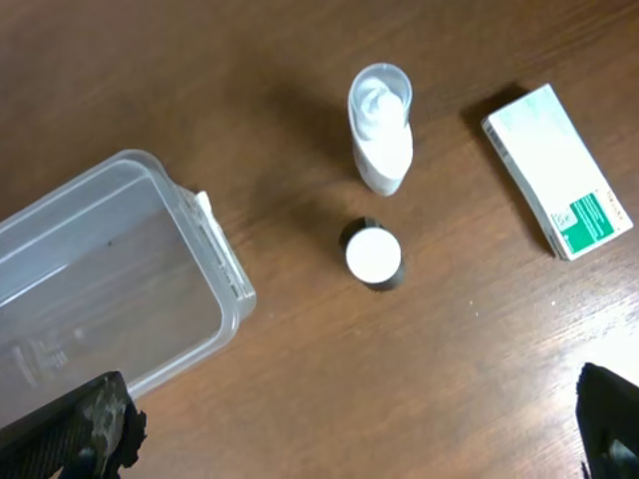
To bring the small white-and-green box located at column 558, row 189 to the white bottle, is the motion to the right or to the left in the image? left
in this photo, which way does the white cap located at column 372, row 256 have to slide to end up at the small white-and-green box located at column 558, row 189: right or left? right
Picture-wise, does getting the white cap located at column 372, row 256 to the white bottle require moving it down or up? up
